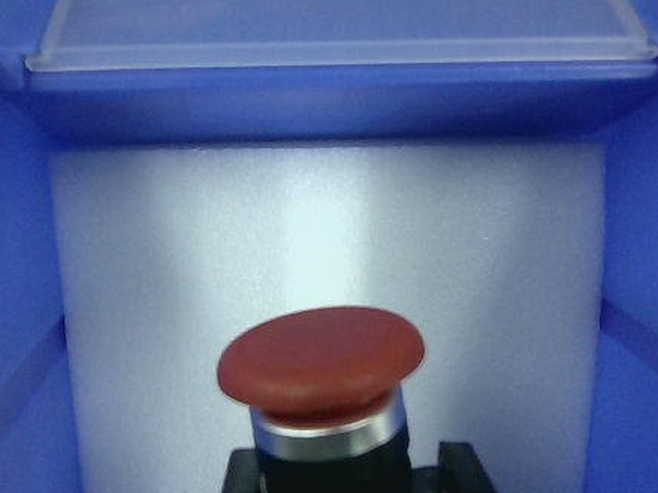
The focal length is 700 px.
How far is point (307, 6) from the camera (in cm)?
18.0
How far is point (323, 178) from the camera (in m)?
0.215
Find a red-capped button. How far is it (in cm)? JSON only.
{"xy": [314, 368], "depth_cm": 13.0}
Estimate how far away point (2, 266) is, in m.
0.173
